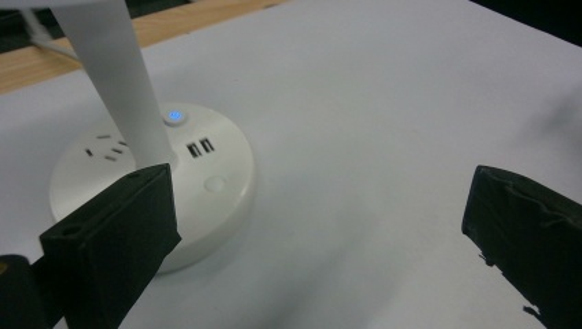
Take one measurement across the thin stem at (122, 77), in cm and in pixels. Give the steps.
Physical span ≈ 2.2 cm
Endpoints: (98, 91), (145, 65)
Apparent span = sqrt((145 - 98)^2 + (91 - 65)^2) = 54 px
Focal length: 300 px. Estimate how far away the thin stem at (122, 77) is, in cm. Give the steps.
Distance from the camera = focal length * physical span / apparent span = 300 * 2.2 / 54 = 12.2 cm
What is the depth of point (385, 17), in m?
0.392
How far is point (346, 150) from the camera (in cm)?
24.1
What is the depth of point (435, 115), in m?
0.279
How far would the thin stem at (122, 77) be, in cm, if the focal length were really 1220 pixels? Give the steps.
Distance from the camera = focal length * physical span / apparent span = 1220 * 2.2 / 54 = 49.7 cm
